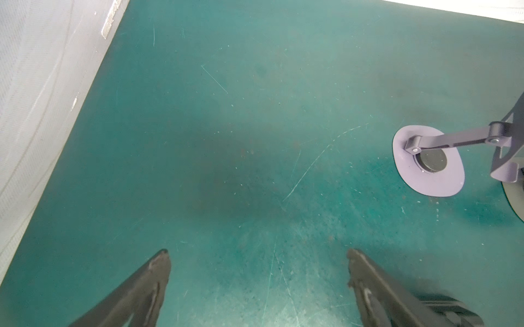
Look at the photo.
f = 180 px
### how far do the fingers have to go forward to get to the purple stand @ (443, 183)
Looks like 111 millimetres.

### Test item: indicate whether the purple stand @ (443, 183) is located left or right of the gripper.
Right, I think.

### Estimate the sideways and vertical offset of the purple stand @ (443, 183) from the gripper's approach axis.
Move the gripper 213 millimetres to the right and 31 millimetres down.

